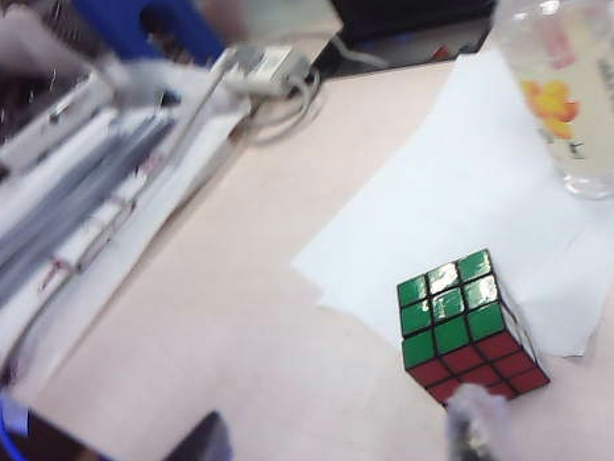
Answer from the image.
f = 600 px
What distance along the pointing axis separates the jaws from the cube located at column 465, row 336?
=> 0.153 m
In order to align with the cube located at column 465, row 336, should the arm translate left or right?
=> Right
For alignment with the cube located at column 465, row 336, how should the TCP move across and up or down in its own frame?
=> Right: 0.042 m and down: 0.137 m
